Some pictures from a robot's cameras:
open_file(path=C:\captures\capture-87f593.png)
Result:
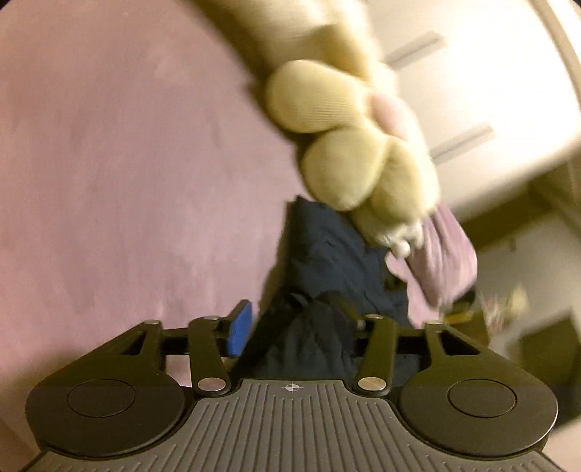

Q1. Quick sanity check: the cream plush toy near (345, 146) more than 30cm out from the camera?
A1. yes

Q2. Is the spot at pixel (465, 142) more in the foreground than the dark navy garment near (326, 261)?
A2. no

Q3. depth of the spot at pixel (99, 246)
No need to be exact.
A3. roughly 17cm

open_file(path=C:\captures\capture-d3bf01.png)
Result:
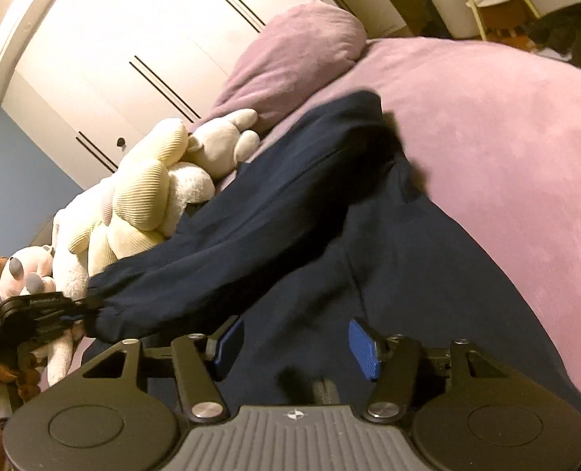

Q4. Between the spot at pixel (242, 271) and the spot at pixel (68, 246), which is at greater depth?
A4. the spot at pixel (68, 246)

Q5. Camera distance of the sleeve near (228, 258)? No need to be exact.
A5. roughly 21cm

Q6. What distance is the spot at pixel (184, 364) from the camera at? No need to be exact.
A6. roughly 8cm

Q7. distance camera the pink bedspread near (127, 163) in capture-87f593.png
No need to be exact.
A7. roughly 21cm

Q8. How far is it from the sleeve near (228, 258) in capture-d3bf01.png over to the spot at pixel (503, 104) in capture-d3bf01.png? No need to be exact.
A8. roughly 28cm

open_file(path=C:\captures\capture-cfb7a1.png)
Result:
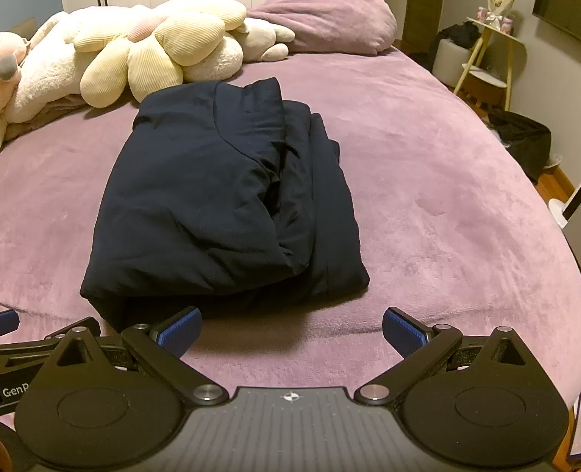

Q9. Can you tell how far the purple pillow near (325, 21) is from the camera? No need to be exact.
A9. roughly 70cm

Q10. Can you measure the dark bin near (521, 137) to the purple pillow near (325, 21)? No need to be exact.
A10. roughly 147cm

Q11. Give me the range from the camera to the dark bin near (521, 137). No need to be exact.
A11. roughly 127cm

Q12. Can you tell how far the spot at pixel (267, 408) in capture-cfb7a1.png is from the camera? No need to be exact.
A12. roughly 5cm

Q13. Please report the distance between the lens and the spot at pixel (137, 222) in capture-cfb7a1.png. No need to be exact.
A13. roughly 21cm

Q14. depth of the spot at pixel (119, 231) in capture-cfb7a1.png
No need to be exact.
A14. roughly 21cm

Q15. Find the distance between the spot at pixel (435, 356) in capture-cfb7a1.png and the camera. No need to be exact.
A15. roughly 7cm

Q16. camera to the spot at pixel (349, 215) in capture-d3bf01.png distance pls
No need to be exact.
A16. roughly 20cm

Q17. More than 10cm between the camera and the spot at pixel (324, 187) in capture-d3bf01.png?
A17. yes

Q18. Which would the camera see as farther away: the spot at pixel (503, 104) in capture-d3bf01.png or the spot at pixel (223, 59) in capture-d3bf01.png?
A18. the spot at pixel (223, 59) in capture-d3bf01.png

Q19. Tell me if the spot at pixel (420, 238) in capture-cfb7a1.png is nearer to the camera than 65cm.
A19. yes

